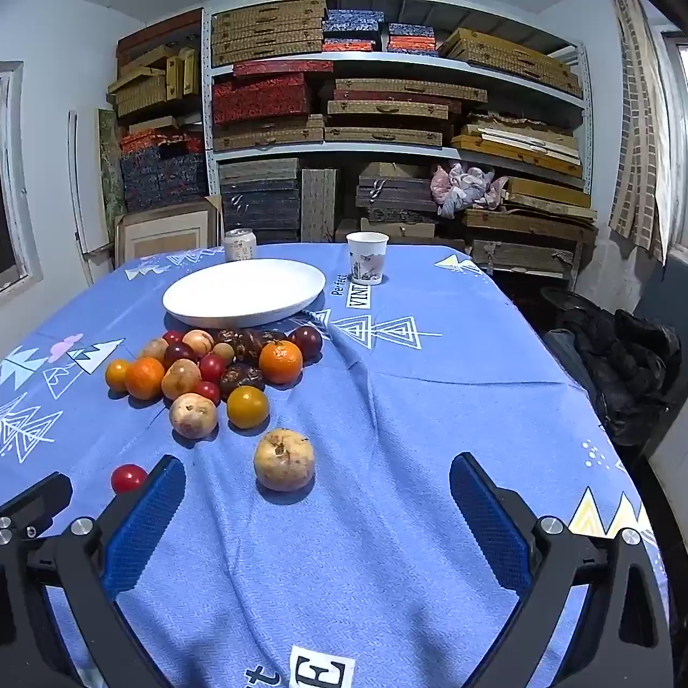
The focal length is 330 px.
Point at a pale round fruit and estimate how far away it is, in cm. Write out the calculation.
Pixel: (283, 453)
Opposite edges: (283, 428), (283, 491)
Span in pixels = 491 − 428 = 63 px
Actual span ≈ 4.5 cm
Depth = focal length × actual span / span in pixels = 330 × 4.5 / 63 = 23.6 cm
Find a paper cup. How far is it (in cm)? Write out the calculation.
Pixel: (365, 246)
Opposite edges: (349, 258), (384, 258)
Span in pixels = 384 − 349 = 35 px
Actual span ≈ 6.0 cm
Depth = focal length × actual span / span in pixels = 330 × 6.0 / 35 = 56.6 cm
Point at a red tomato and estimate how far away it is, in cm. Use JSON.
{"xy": [205, 388], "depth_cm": 30.5}
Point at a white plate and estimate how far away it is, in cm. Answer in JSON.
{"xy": [262, 290], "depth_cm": 54.6}
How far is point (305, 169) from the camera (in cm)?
135.3
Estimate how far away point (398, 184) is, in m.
1.32
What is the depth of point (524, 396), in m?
0.30
